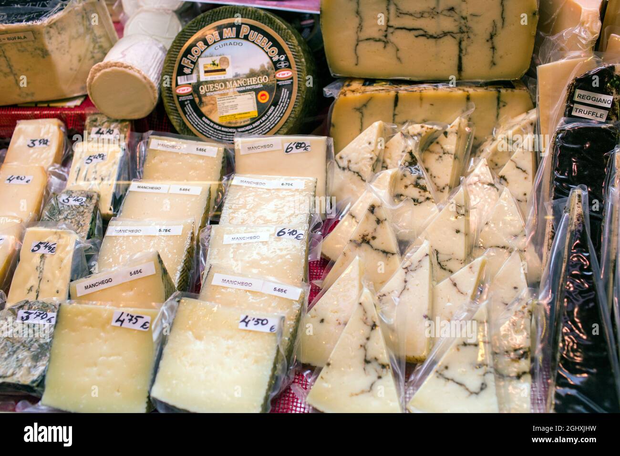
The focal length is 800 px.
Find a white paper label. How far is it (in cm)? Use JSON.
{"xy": [257, 286], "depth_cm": 77.9}
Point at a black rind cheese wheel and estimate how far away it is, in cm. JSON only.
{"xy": [238, 76], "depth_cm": 100.3}
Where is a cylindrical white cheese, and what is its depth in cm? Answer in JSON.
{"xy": [128, 78], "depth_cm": 97.5}
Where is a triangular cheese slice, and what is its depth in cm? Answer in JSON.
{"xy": [357, 368], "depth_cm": 73.0}
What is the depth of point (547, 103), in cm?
86.9
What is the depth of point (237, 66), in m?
1.002
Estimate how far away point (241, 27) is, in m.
0.999
